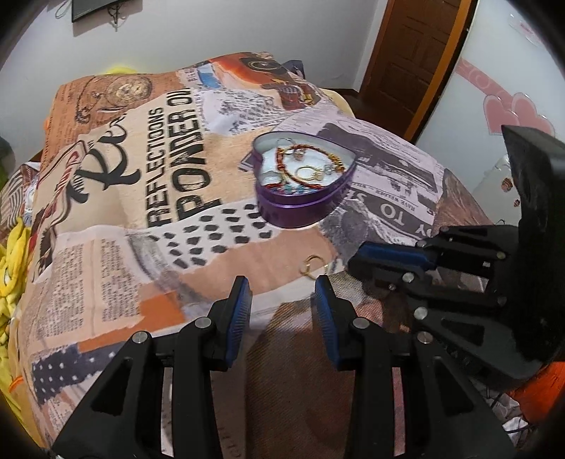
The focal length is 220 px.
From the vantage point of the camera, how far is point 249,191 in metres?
0.201

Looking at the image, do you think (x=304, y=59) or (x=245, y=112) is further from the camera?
(x=304, y=59)

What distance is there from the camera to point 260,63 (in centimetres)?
55.9

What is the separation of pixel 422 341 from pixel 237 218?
0.157 meters

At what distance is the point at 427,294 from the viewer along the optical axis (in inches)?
3.64

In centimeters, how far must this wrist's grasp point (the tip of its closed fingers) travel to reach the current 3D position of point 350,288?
5.3

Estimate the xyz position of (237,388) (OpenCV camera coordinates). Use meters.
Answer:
(-0.023, 0.081, 0.085)

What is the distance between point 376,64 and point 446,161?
1.298 meters

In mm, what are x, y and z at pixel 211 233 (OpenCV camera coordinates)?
(-56, 4, 165)

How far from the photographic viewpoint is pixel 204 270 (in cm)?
14.4

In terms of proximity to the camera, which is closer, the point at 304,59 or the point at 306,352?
the point at 306,352

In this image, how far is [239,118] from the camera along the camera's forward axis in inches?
10.59

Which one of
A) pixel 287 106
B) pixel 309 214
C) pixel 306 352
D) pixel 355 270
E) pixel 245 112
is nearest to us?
pixel 306 352

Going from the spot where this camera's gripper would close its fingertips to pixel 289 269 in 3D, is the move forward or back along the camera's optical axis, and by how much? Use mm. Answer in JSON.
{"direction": "forward", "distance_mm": 25}

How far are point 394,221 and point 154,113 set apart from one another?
338 mm

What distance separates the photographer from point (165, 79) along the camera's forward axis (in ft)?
1.484

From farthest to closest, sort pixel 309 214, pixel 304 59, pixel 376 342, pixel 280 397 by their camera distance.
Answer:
pixel 304 59
pixel 309 214
pixel 280 397
pixel 376 342

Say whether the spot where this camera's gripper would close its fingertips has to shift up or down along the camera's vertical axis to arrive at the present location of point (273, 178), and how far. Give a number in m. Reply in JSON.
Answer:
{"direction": "up", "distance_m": 0.075}

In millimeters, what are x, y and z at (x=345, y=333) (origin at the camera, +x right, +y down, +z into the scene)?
(24, 41, 75)

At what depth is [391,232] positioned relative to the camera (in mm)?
180

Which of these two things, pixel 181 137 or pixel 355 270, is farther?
pixel 181 137

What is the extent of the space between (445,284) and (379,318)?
75 mm

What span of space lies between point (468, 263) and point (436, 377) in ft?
0.308

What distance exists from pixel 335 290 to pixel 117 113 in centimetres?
50.8

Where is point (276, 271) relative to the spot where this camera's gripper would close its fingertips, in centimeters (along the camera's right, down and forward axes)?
(-0.5, -0.3, 2.3)

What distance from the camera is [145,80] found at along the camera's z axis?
374 mm

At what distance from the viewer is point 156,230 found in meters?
0.160
